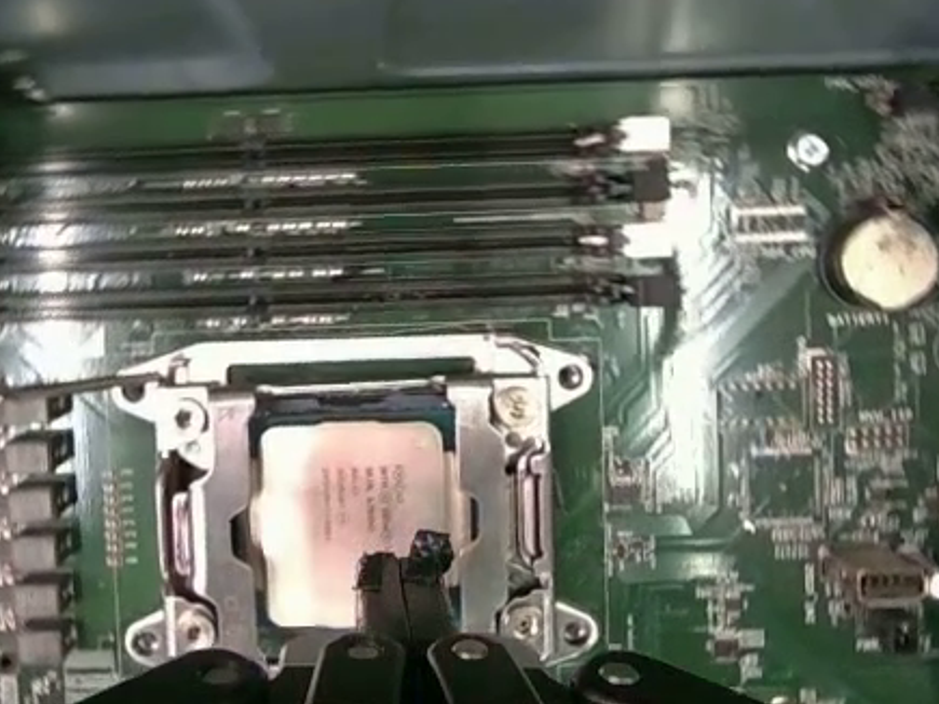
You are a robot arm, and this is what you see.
To grasp the coin battery seen at <883, 253>, what opening width is needed in centimetres? Round it. Format: JSON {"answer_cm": 2}
How far away from the viewer does the coin battery seen at <883, 253> sit in centimetres? Round it. Format: JSON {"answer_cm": 18}
Estimate the real-world distance between the coin battery seen at <883, 253> and the cpu seen at <344, 497>. (Unit: centimetres) Round it. Format: JSON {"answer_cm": 12}
